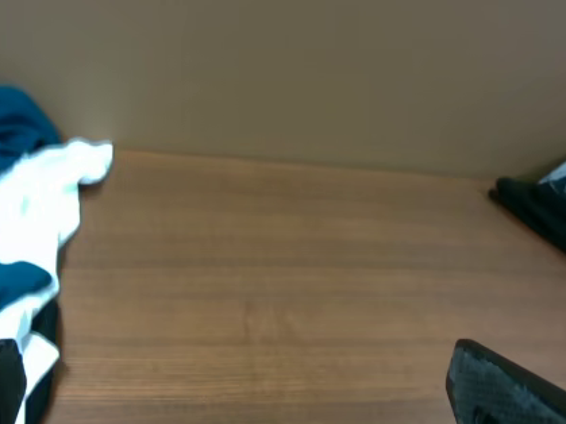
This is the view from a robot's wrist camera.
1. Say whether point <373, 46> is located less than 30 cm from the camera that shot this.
nope
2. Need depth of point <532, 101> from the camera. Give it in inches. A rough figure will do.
26 in
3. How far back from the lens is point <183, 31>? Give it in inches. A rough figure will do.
20 in
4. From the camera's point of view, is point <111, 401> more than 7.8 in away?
yep
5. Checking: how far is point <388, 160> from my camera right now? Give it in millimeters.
682 mm
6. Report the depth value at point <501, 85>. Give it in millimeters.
639 mm
